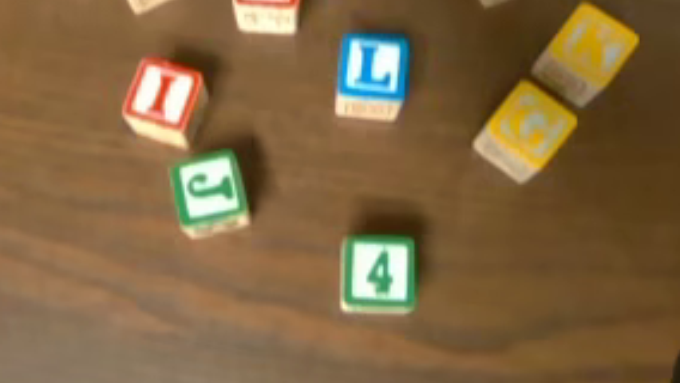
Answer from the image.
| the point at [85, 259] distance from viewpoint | 14 inches |
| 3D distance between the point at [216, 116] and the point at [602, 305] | 8 inches |
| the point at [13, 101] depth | 15 inches |
